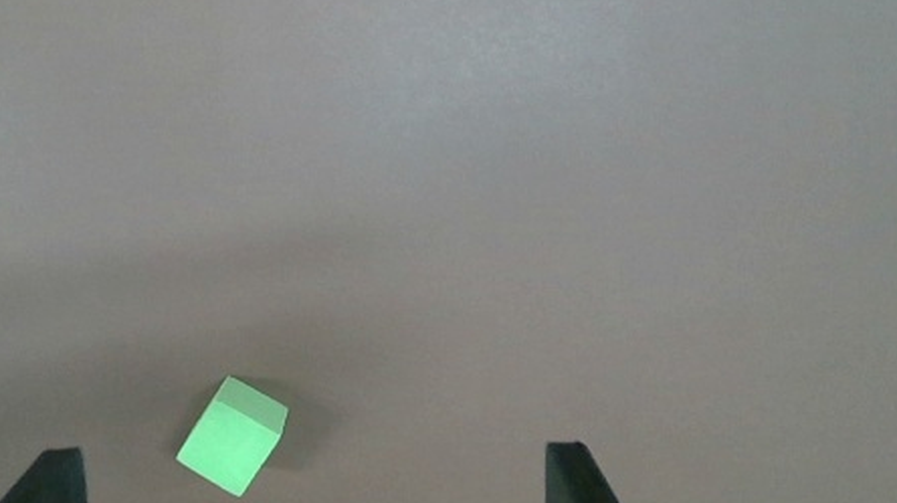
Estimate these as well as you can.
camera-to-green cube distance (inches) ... 24.0
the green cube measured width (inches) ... 2.4
